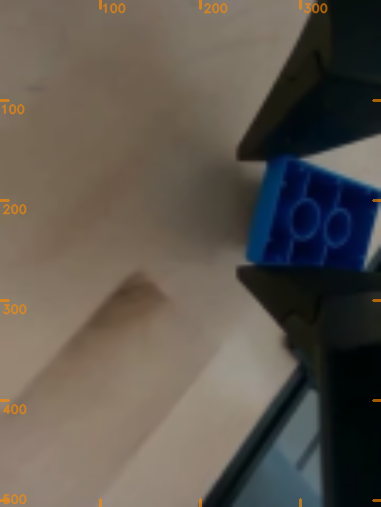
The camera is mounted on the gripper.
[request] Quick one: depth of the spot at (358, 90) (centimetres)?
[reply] 6.2 cm
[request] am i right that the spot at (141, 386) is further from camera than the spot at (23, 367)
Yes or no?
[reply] yes
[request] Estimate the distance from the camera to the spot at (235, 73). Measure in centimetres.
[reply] 10.9 cm
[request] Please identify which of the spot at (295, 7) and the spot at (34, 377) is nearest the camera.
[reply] the spot at (34, 377)
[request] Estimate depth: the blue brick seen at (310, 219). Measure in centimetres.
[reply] 10.2 cm
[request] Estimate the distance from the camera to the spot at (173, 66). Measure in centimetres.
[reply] 9.7 cm
